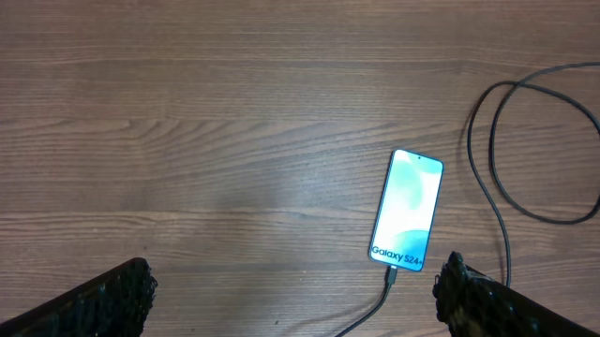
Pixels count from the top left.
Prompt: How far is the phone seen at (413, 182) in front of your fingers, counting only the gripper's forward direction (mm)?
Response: 302 mm more.

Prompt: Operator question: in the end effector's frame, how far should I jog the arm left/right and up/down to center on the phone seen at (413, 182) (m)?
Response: The gripper should go 0.157 m right and 0.130 m down.

